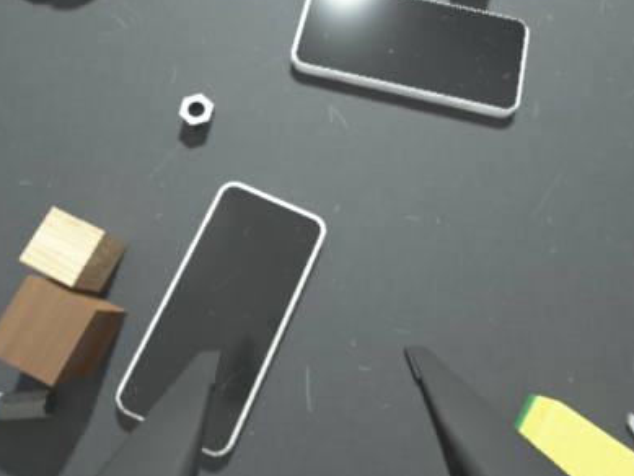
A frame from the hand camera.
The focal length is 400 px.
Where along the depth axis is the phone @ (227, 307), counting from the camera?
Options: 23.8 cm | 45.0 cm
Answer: 23.8 cm
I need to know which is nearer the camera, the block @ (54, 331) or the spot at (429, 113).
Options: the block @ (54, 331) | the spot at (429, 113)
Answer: the block @ (54, 331)
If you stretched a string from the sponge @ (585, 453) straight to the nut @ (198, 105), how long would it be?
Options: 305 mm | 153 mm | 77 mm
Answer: 305 mm
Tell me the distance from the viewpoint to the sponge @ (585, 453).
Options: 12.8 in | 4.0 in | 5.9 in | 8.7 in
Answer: 8.7 in
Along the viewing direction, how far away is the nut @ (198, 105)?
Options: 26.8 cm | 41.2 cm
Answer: 26.8 cm
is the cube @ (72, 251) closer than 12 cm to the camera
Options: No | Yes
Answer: No
